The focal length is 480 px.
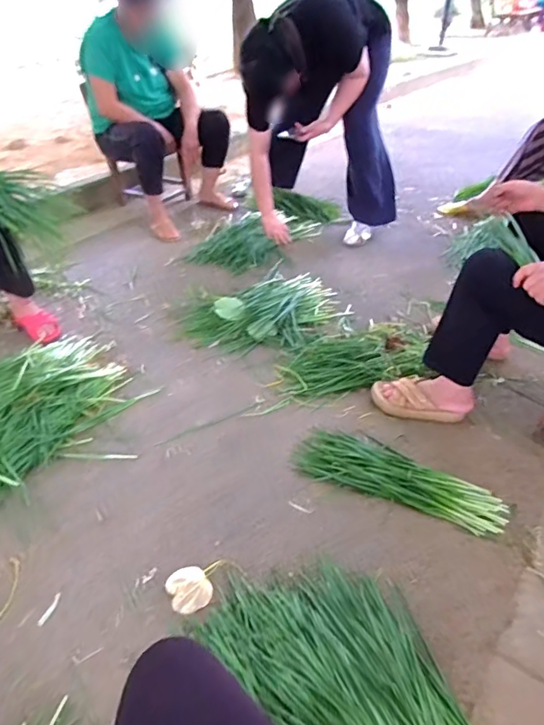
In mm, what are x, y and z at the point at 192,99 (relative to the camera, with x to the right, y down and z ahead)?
(-359, -1186, 2169)

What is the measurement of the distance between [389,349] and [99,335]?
35.47 inches

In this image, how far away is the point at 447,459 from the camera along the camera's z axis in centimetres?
118.4

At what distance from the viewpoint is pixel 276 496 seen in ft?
3.518

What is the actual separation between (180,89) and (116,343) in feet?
4.451

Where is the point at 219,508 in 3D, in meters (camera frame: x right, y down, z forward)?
(-0.115, 0.319, 1.048)

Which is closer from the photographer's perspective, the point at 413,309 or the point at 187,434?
the point at 187,434

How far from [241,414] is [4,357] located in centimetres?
74.7

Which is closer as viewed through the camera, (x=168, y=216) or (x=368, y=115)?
(x=368, y=115)

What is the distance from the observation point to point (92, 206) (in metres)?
2.355

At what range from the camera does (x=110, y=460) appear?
1.146 m

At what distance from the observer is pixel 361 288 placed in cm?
179.7

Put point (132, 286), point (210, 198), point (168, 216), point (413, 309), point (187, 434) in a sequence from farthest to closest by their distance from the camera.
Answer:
point (210, 198) > point (168, 216) > point (132, 286) > point (413, 309) > point (187, 434)

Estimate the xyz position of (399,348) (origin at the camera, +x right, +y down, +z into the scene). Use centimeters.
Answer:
(36.2, -4.0, 136.3)

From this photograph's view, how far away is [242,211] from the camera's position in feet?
7.539

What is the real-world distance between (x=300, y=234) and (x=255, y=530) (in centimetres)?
154.6

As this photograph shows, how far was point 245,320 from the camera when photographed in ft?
5.039

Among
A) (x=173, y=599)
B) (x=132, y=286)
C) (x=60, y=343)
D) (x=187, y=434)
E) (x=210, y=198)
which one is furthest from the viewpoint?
(x=210, y=198)

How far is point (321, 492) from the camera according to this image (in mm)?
1072

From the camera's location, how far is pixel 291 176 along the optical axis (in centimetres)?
239.1

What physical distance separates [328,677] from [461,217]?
2038 mm

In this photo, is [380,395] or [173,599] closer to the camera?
[173,599]

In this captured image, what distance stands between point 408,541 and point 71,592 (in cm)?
66.8
